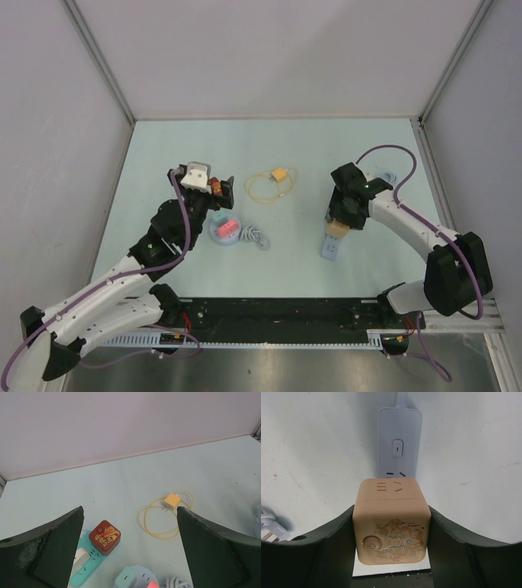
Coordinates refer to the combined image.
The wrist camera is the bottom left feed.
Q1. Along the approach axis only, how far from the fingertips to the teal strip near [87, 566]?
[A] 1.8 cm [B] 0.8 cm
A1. [A] 1.8 cm

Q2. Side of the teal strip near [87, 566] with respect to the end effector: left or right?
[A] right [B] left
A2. [B] left

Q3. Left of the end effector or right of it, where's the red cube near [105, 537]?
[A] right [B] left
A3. [B] left

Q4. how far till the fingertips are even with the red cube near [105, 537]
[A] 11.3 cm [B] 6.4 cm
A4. [B] 6.4 cm

